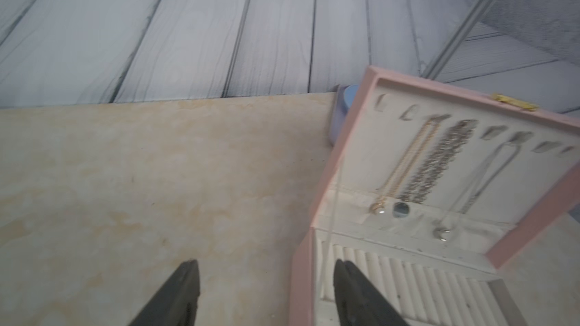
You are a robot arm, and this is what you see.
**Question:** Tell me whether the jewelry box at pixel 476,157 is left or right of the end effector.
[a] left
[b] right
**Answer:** [b]

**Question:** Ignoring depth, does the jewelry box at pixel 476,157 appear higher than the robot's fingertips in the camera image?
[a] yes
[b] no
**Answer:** [a]

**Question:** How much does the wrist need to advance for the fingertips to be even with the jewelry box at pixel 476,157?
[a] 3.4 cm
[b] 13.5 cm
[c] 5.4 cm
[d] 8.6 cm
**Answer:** [b]

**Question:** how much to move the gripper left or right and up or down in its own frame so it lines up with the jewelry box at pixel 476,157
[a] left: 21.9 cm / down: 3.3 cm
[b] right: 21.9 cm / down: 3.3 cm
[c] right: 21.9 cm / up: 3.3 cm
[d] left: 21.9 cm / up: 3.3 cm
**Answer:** [b]

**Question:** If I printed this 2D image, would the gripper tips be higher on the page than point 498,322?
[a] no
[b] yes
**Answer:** [b]

